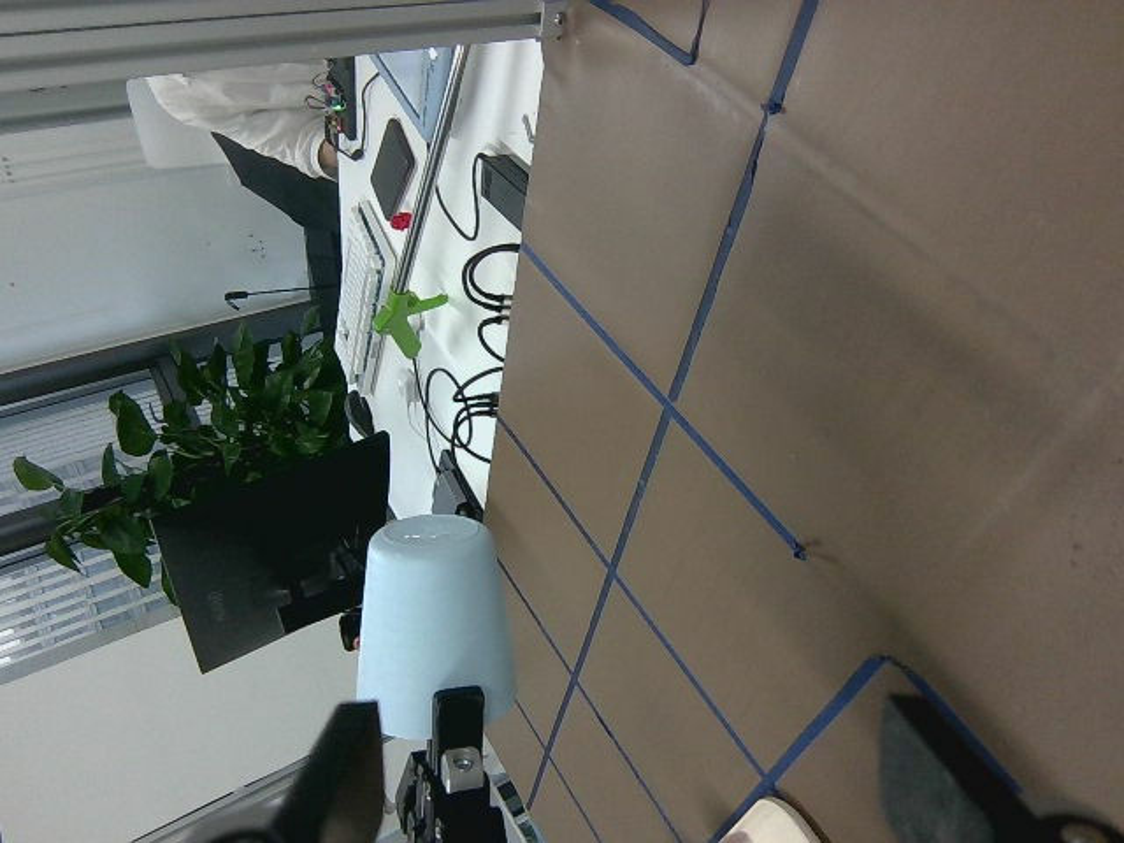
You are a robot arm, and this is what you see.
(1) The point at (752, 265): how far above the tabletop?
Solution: approx. 0.0 centimeters
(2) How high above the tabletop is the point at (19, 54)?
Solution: approx. 36.1 centimeters
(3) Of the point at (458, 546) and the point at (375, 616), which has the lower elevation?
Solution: the point at (458, 546)
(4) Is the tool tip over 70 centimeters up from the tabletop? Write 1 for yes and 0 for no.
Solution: 0
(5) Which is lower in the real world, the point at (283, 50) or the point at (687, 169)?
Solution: the point at (687, 169)
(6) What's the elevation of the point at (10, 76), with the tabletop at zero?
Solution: approx. 36.9 centimeters
